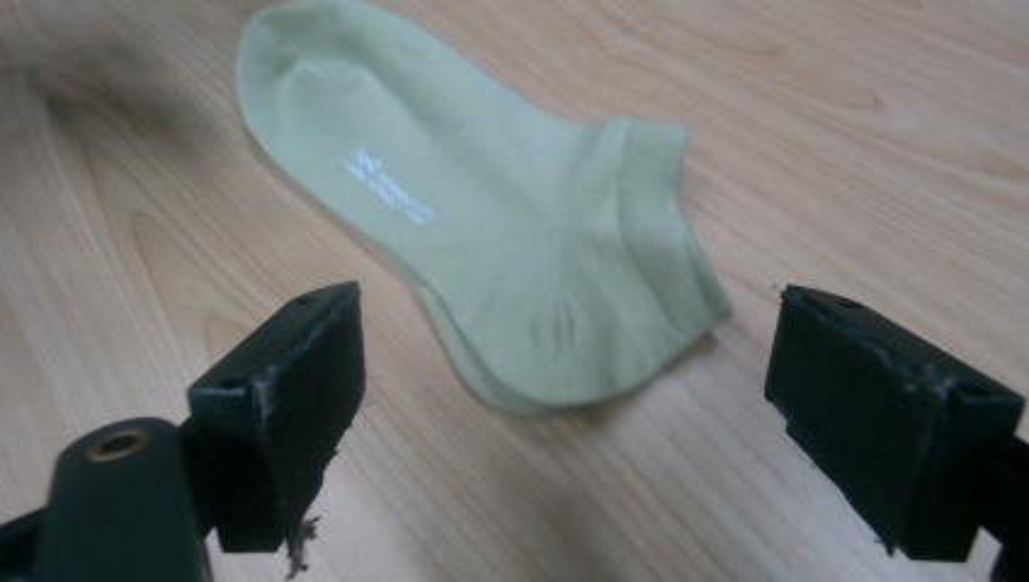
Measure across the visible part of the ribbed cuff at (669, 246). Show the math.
Actual size ≈ 6.9 cm
Edges: (638, 122), (693, 339)
Size in pixels = √((693 − 638)² + (339 − 122)²) = 224 px
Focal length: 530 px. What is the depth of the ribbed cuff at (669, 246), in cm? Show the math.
Depth = focal length × actual size ÷ size in pixels = 530 × 6.9 ÷ 224 = 16.3 cm
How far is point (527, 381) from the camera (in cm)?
13.7
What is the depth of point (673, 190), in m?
0.16
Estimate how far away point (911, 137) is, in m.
0.18
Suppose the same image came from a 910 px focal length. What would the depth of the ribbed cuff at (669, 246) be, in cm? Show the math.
Depth = focal length × actual size ÷ size in pixels = 910 × 6.9 ÷ 224 = 28.0 cm
